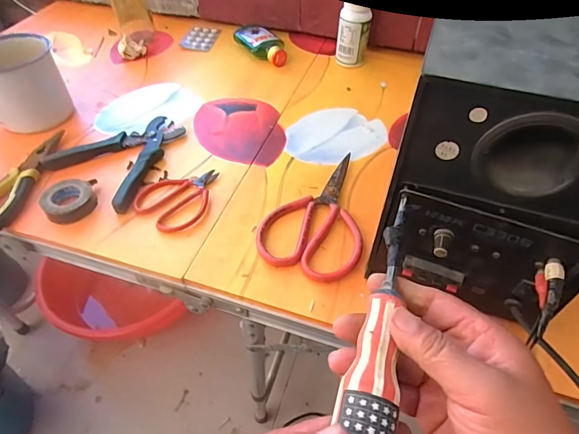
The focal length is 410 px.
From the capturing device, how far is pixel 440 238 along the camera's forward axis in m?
0.314

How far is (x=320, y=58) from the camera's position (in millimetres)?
691

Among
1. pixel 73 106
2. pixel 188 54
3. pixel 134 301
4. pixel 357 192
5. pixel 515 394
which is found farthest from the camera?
pixel 134 301

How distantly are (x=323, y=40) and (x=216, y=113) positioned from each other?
0.882ft

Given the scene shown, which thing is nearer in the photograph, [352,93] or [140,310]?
[352,93]

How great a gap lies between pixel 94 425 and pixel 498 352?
87.0cm

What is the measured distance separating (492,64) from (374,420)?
217 millimetres

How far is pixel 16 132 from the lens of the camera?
559mm

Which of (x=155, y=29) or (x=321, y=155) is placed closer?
(x=321, y=155)

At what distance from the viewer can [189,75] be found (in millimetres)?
664

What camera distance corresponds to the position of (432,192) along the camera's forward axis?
0.305 m

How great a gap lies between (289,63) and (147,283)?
43.1cm

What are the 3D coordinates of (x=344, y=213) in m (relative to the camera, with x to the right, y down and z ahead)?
(0.062, -0.004, 0.460)

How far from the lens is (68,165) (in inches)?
20.19

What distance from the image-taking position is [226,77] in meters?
0.661

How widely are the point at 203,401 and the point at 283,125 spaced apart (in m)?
0.633

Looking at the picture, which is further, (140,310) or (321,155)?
(140,310)

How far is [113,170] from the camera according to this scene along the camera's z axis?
0.510m

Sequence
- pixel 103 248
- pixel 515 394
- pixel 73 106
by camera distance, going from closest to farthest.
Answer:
pixel 515 394
pixel 103 248
pixel 73 106

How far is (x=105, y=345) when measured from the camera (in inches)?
36.44

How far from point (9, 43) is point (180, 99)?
8.65 inches

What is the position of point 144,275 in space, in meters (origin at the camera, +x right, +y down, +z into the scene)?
(-0.152, 0.061, 0.427)

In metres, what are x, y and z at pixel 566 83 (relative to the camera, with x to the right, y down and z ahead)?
(0.160, -0.077, 0.235)
